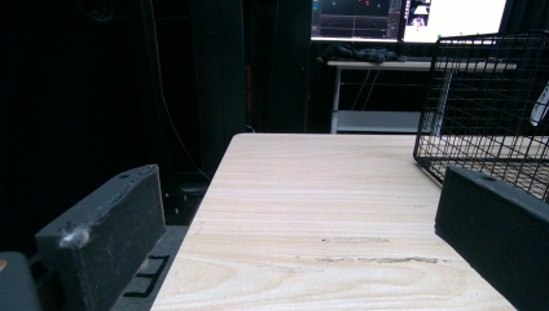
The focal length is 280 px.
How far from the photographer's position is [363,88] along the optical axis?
2.023 metres

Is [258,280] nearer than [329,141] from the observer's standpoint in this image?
Yes

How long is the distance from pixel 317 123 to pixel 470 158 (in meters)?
1.654

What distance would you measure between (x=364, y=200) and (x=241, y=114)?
1.338 metres

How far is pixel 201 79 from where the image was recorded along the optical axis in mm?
1495

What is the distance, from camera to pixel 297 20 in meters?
1.519

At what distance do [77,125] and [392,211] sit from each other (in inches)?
42.27

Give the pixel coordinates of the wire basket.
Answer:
(479,97)

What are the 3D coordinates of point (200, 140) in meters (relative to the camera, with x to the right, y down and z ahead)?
(-0.427, -0.087, 1.613)

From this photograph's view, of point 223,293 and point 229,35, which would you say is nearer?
point 223,293

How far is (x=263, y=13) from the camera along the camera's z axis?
60.04 inches

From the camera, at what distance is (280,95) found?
169.1cm

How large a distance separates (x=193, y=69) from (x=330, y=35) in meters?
0.930

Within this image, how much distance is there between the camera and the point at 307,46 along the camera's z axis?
5.135 feet

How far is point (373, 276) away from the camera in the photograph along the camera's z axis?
0.202 metres

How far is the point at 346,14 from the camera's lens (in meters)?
1.793

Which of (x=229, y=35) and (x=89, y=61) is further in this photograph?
(x=229, y=35)

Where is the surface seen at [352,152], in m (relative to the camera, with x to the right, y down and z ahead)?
(0.123, -0.005, 0.442)
